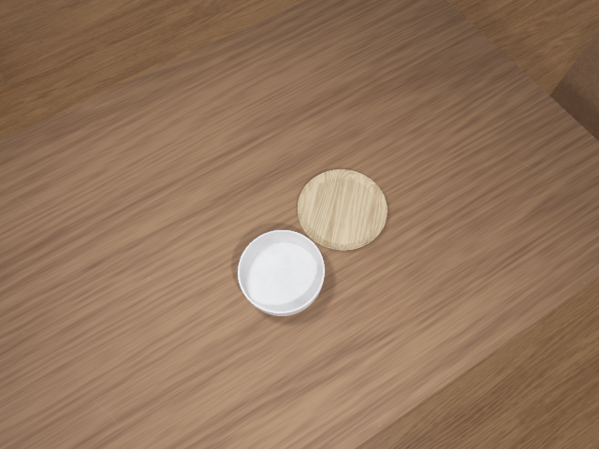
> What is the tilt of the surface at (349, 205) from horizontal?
Approximately 0 deg.
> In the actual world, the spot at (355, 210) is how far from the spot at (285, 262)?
Approximately 6 inches.
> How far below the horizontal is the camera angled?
Approximately 66 deg.
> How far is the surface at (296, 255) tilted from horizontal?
Approximately 0 deg.
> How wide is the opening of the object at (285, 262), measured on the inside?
Approximately 5 inches.
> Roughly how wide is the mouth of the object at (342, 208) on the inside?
Approximately 6 inches.
